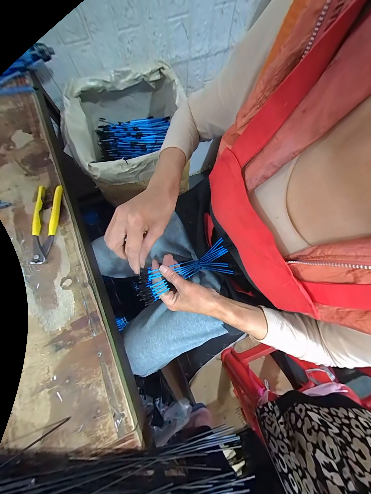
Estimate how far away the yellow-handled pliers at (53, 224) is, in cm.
32.1
